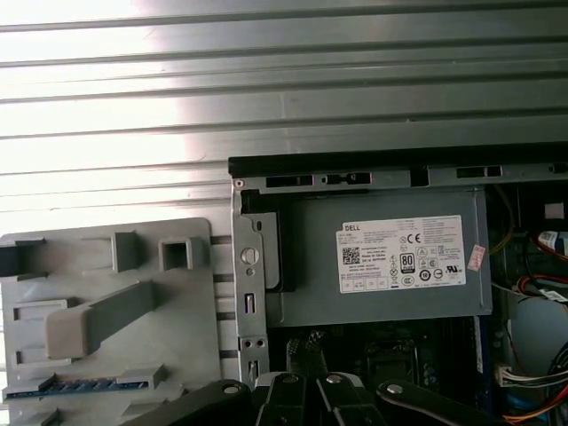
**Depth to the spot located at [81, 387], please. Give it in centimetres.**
34.3 cm.

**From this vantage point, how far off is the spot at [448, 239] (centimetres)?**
21.3 cm.

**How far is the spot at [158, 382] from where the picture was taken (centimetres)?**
34.6 cm.

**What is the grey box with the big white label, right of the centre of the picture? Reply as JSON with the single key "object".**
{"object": "computer power supply"}

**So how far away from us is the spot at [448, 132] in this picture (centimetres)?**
37.4 cm.

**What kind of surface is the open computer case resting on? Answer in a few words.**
A ridged, silvery metal surface

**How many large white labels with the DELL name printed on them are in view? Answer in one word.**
One

